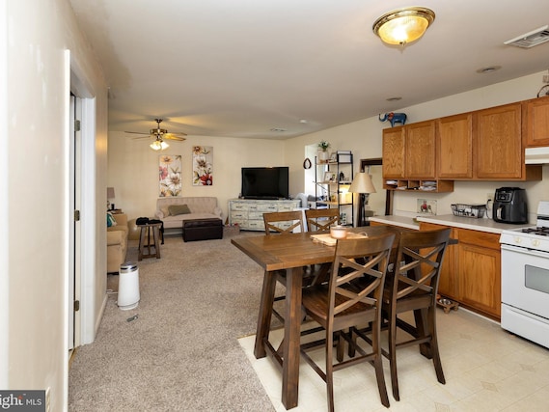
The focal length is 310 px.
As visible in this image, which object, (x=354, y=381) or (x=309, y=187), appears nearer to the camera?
(x=354, y=381)

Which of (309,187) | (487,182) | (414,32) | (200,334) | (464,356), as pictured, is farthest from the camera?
(309,187)

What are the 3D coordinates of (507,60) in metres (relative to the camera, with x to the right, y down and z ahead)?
(2.10, -1.31, 2.69)

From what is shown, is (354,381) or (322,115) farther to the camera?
(322,115)

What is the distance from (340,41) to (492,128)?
188cm

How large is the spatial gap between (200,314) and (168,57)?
2.46 meters

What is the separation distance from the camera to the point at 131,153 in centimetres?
729

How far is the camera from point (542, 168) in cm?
295

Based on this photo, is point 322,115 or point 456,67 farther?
point 322,115

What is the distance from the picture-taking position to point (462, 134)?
3.34m

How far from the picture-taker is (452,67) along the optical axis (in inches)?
114

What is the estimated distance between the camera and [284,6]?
1938 mm

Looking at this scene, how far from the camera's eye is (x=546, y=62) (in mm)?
2709

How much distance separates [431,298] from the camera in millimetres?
2063

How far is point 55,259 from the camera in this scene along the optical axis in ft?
5.35

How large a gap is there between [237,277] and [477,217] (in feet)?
10.1

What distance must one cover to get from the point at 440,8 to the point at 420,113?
2549 mm

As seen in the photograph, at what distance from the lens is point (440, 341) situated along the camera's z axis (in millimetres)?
2549

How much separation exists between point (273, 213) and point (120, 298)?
1835 millimetres

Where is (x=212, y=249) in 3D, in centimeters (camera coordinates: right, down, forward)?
(-118, 83, 600)

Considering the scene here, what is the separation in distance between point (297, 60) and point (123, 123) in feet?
14.9

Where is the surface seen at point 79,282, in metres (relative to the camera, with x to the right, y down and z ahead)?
(-1.56, 0.61, 2.55)

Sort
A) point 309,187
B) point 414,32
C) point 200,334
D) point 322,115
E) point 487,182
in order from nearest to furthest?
point 414,32 → point 200,334 → point 487,182 → point 322,115 → point 309,187
